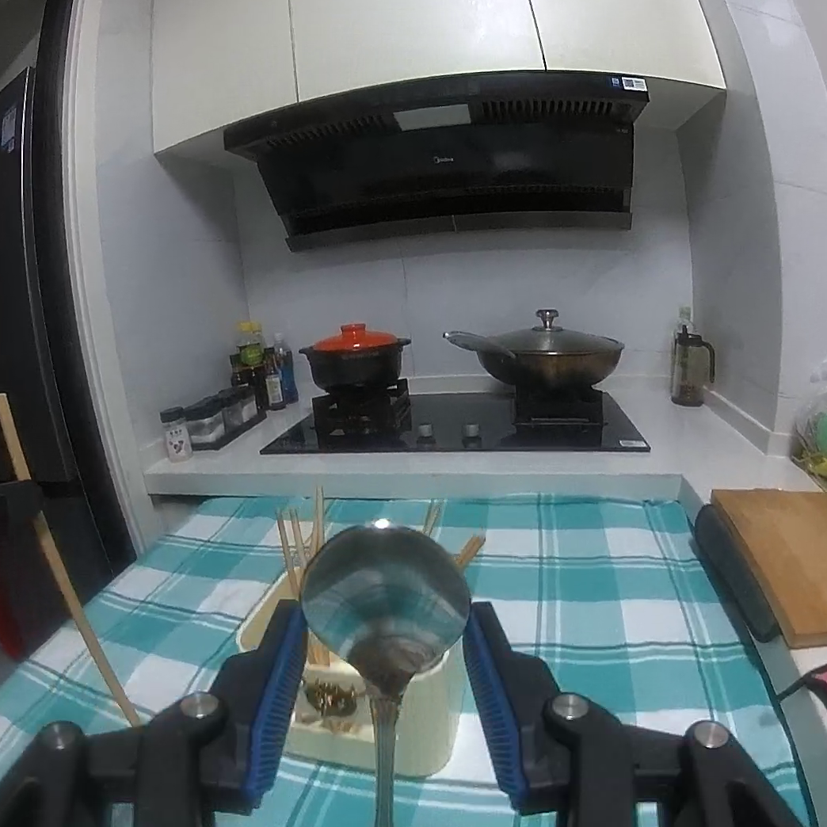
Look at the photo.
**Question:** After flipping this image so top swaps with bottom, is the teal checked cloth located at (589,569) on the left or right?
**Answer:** Right

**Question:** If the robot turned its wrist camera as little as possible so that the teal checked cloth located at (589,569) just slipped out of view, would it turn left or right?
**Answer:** Left

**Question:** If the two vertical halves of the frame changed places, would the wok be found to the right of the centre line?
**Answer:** No

